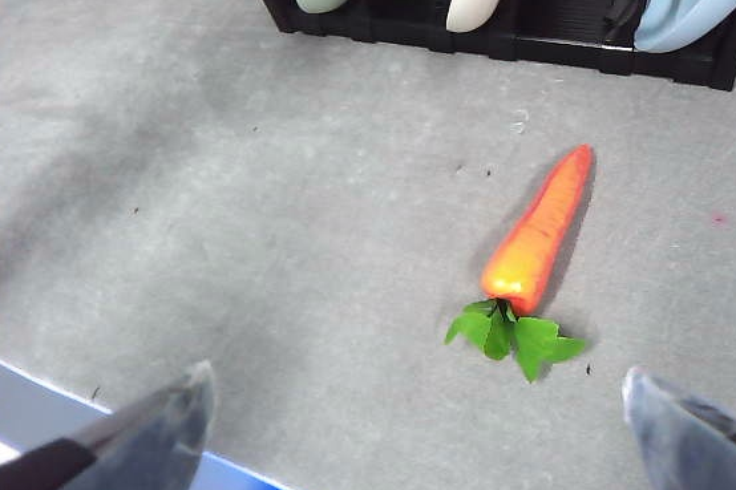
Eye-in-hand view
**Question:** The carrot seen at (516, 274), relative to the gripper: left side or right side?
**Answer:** Right.

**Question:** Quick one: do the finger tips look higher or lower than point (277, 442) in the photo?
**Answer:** Higher.

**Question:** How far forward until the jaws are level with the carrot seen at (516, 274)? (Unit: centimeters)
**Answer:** 22.4 cm.

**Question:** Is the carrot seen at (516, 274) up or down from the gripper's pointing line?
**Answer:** Down.

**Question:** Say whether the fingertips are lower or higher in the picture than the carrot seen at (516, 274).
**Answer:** Lower.

